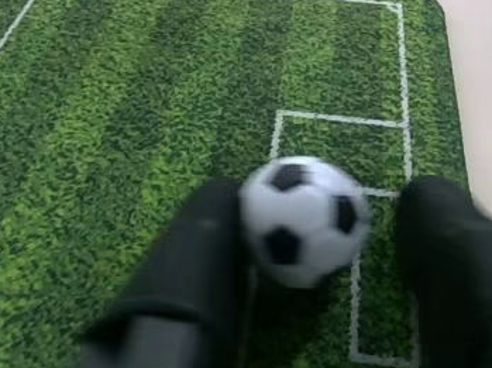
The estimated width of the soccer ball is 19 mm.
